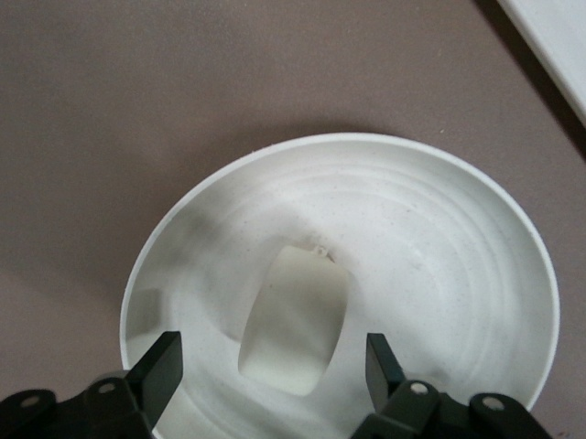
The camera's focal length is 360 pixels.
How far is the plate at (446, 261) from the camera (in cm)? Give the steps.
Physical size: about 18.6 cm
Opposite edges: (121, 319), (547, 251)
Apparent size = sqrt((547 - 121)^2 + (319 - 251)^2) = 431 px
Depth = focal length * physical size / apparent size = 360 * 18.6 / 431 = 15.5 cm
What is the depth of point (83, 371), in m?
0.188
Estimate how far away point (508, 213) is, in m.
0.149
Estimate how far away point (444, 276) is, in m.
0.175
